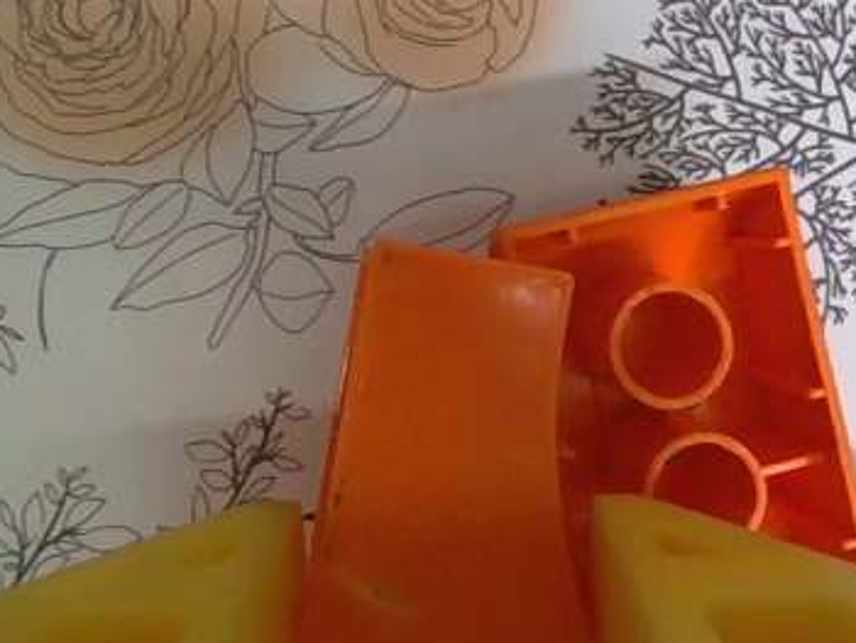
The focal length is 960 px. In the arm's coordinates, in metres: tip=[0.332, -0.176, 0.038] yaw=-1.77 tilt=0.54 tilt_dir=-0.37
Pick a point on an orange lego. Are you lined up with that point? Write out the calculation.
Orange lego: pixel (712, 341)
Where the gripper would land: (444, 540)
Gap right in the image ≈ 0.029 m
Gap up in the image ≈ 0.019 m
Image right, in the arm's axes = (cos(yaw), sin(yaw)) = (cos(-1.77), sin(-1.77)) = (-0.198, -0.980)
Image up, in the arm's axes = (-sin(yaw), cos(yaw)) = (0.980, -0.198)
Move = gap right · image right + gap up · image up = 0.029 · (-0.198, -0.980) + 0.019 · (0.980, -0.198) = (0.013, -0.032) m
New position = tip + move = (0.332, -0.176) + (0.013, -0.032) = (0.345, -0.208) m
Length of the move = √(0.013² + (-0.032)²) = 0.035 m
Lined up (within 0.02 m)? 0.035 ≥ 0.02, so no
